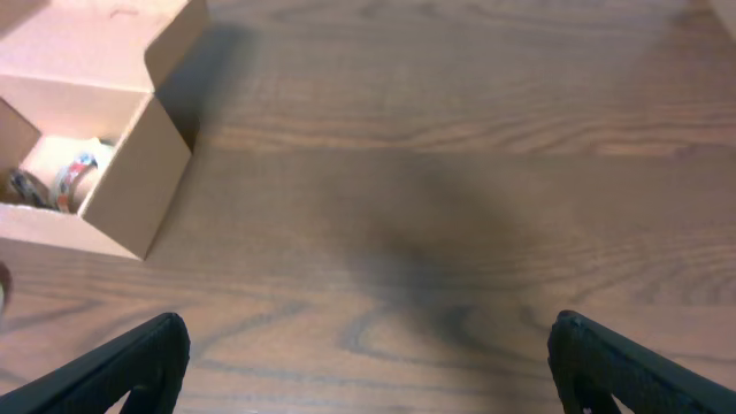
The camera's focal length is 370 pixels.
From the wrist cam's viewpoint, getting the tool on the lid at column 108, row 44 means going up.
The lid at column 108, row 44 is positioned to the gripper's left.
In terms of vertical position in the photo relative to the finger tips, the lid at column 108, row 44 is further up.
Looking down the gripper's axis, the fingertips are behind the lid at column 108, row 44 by 13.3in.
